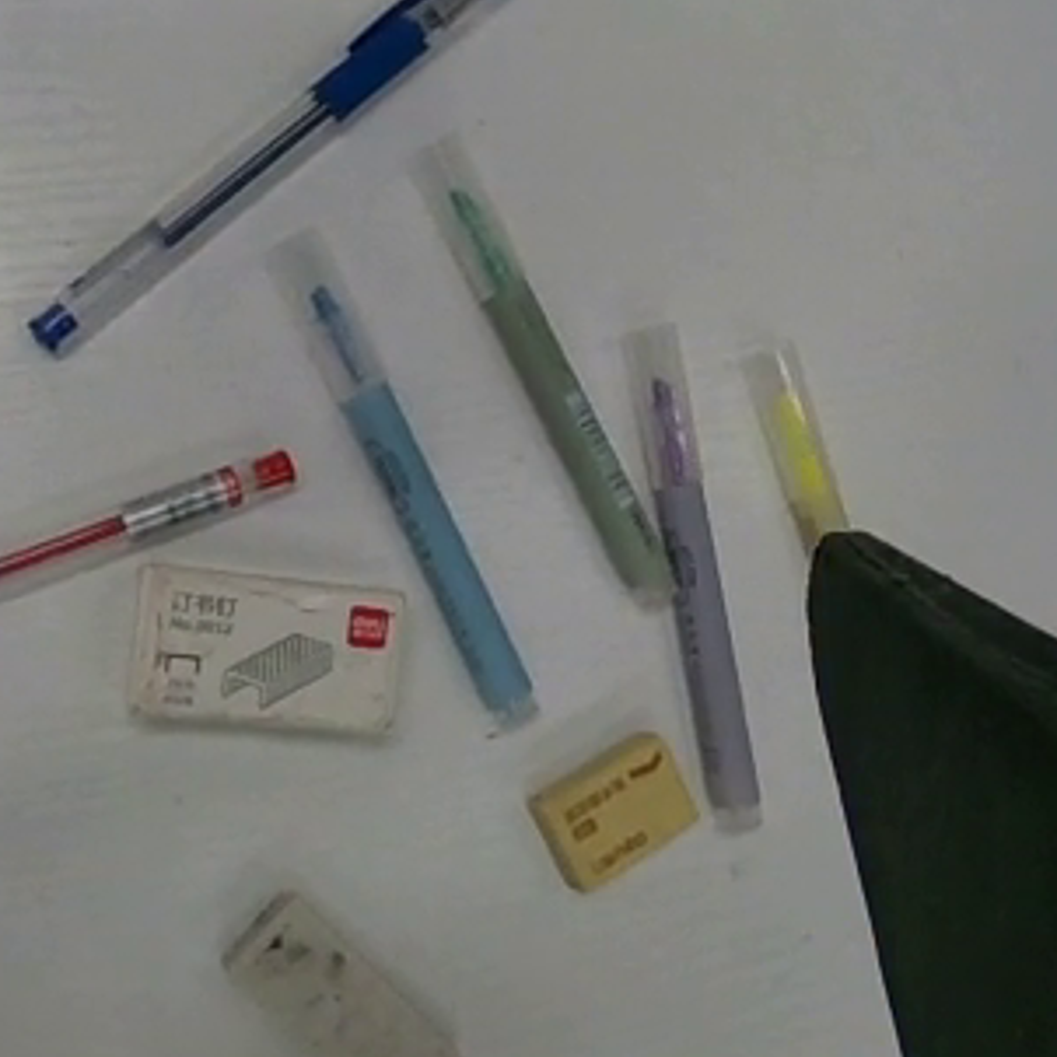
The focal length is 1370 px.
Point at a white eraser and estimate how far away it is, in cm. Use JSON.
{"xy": [260, 652], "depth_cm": 27.9}
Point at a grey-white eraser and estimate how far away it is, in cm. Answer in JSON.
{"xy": [316, 985], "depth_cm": 27.8}
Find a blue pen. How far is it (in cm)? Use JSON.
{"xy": [386, 50], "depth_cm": 31.7}
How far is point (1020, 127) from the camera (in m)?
0.379
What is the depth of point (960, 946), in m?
0.106
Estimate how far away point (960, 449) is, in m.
0.356
